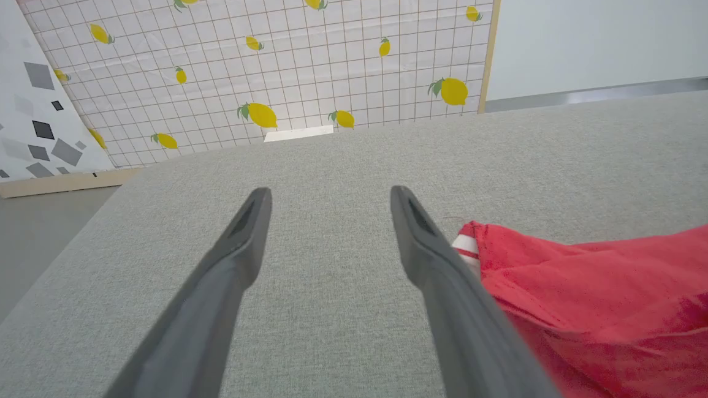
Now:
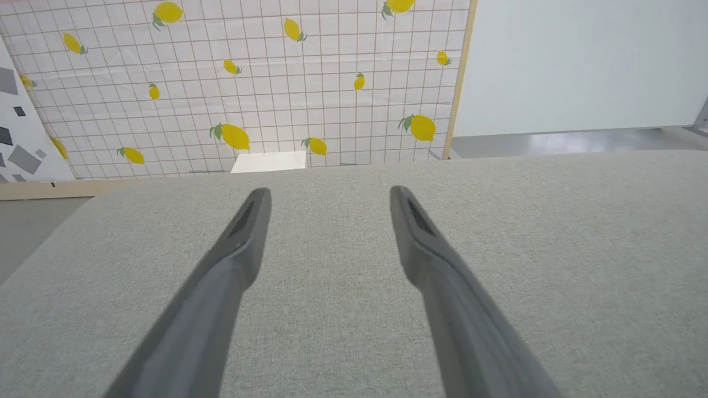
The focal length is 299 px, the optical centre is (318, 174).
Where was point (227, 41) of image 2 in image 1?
[247, 17]
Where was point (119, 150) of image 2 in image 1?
[153, 137]
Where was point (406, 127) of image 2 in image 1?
[436, 92]
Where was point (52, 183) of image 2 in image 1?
[93, 174]
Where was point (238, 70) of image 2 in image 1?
[261, 45]
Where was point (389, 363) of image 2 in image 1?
hidden
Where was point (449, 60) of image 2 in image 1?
[480, 15]
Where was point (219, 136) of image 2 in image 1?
[246, 115]
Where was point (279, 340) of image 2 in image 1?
[333, 284]
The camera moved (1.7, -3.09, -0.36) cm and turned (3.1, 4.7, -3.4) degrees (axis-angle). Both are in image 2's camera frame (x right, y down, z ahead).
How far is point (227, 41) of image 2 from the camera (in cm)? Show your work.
Same point in image 1: (247, 17)
Lens distortion: small
Corrected for the turn = (247, 17) rotated by (-3.1, -4.7, 3.4) degrees = (232, 29)
Shift in y = 29 − 41 = -12 px
Pixels from centre = 29 − 174 = -145 px
Depth = (focal length × move down − pixels from centre × move ahead) ÷ shift = (299 × (-3.09) − (-145) × (-0.36)) ÷ (-12) = (-923.91 − 52.2) ÷ (-12) = -976.11 ÷ (-12) = 81.3 cm
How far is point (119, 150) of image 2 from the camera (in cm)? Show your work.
Same point in image 1: (153, 137)
Lens distortion: small
Corrected for the turn = (153, 137) rotated by (-3.1, -4.7, 3.4) degrees = (123, 141)
Shift in y = 141 − 150 = -9 px, too small to triangulate
Estimated depth ≈ 98.1 cm
